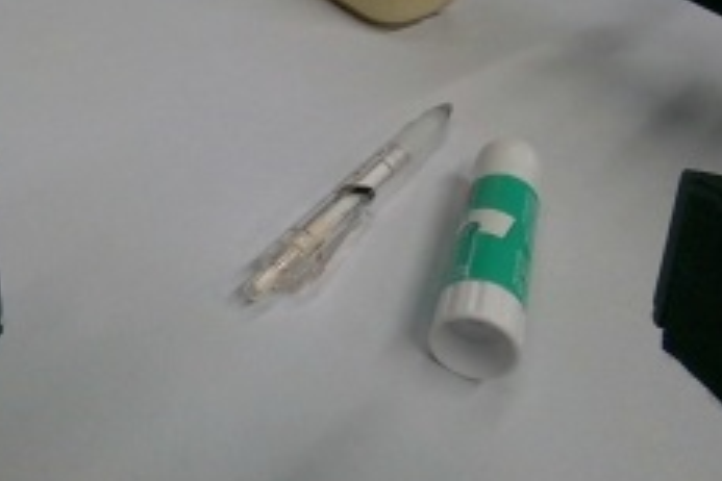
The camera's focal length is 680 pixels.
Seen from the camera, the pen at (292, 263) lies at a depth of 8 inches.
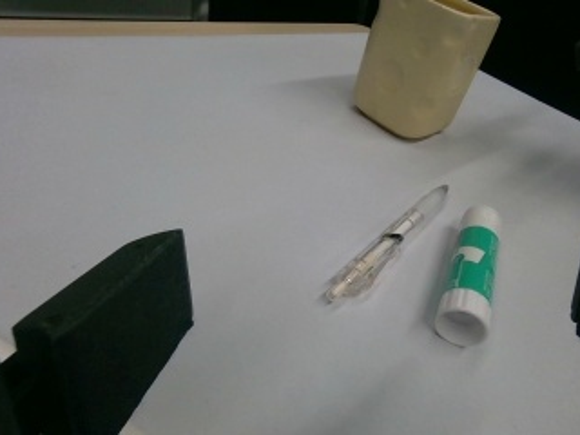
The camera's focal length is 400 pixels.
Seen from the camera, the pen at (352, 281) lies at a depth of 8 inches.
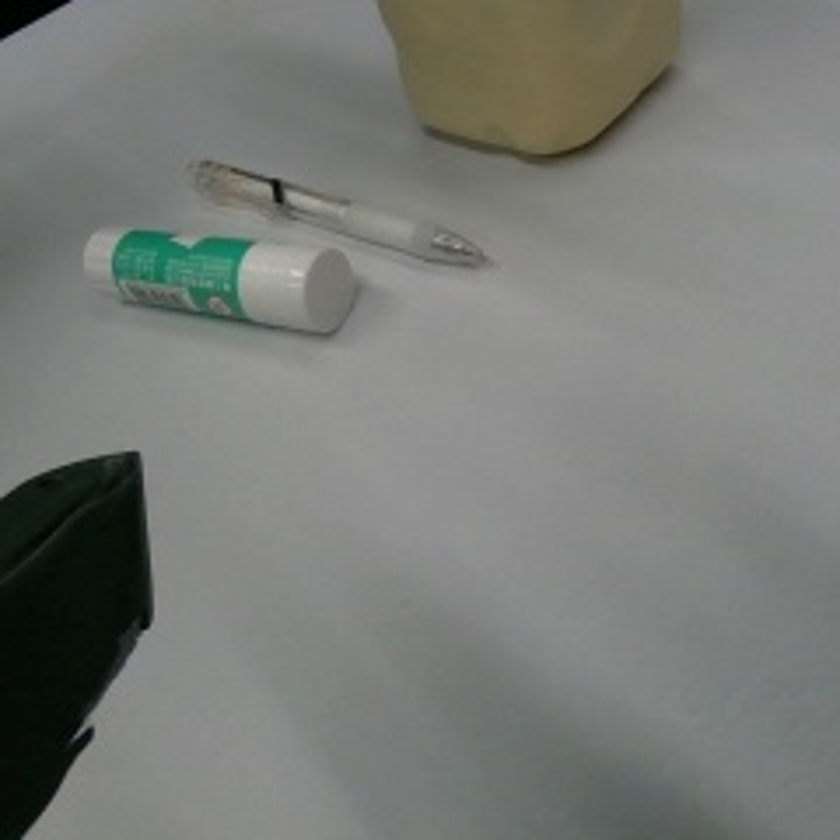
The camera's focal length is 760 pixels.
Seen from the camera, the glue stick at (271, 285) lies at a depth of 9 inches.
